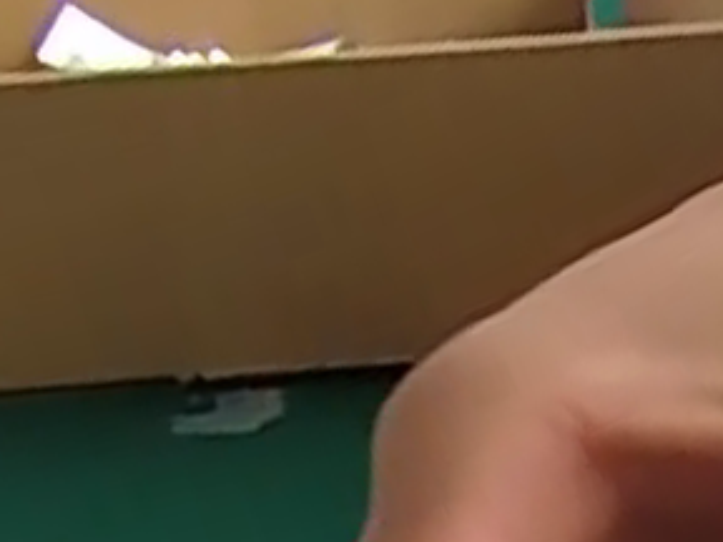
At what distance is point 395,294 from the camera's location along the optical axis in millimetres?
412

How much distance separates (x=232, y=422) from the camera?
40.9cm

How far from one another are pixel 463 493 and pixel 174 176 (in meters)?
0.226

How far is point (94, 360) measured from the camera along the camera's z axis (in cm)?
41.5

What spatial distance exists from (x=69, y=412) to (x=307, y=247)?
63 millimetres

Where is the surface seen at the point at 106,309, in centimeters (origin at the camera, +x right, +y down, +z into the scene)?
(-5.4, 0.8, 40.7)

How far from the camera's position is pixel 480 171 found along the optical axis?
399mm

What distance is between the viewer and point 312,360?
0.418 metres

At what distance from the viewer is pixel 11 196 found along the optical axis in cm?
39.5

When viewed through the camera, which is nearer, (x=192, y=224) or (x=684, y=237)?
(x=684, y=237)

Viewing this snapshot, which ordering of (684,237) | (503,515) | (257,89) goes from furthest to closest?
(257,89), (684,237), (503,515)

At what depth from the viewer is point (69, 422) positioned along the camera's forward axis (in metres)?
0.412

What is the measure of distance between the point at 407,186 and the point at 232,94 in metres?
0.041

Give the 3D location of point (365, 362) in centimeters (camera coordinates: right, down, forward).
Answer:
(0.1, 2.0, 42.0)

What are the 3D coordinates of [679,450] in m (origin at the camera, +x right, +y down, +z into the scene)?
(0.031, 0.017, 0.184)

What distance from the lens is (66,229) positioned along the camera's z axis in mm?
402

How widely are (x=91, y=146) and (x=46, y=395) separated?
0.190ft

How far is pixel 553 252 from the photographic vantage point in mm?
417

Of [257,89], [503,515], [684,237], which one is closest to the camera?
[503,515]

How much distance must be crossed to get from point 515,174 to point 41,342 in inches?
4.20

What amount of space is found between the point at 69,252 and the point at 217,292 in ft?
0.104

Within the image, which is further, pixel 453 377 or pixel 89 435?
pixel 89 435

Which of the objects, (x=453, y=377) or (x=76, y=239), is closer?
(x=453, y=377)
